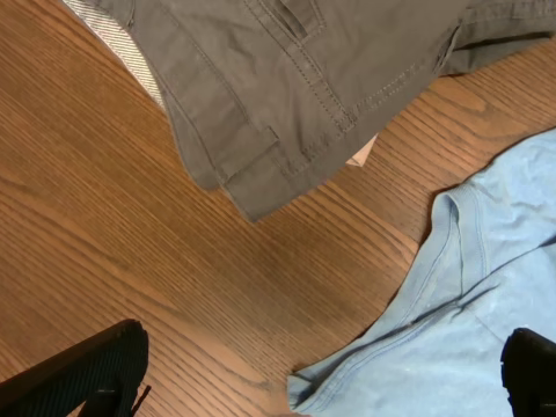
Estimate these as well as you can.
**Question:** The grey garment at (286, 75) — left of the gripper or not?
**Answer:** yes

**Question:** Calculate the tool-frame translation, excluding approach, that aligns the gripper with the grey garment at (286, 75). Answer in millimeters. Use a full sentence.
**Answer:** In the gripper's frame, pointing the fingers straight at the grey garment at (286, 75) calls for a shift of 26 mm left and 43 mm up.

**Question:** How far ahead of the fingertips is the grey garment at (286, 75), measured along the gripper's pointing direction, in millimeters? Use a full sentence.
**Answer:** The along-axis distance from the fingertips to the grey garment at (286, 75) works out to 181 mm.

